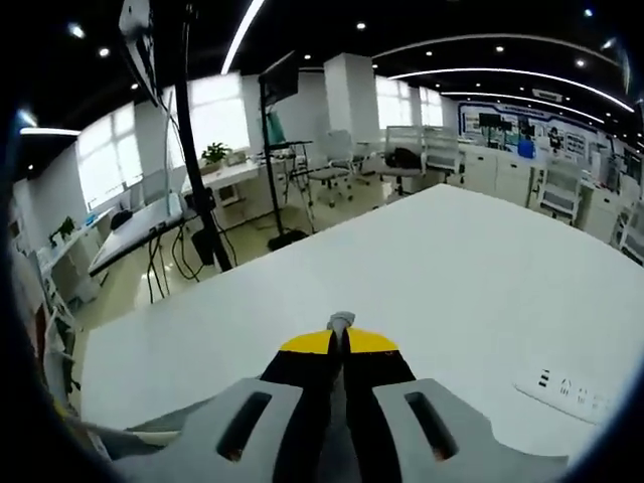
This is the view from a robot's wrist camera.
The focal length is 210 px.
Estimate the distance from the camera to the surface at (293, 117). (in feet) 13.4
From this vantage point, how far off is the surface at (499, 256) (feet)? 1.0
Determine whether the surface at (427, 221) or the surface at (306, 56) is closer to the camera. surface at (427, 221)
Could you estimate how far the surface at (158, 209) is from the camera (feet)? 1.3
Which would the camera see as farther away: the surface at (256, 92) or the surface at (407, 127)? surface at (256, 92)
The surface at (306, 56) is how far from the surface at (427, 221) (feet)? 14.8
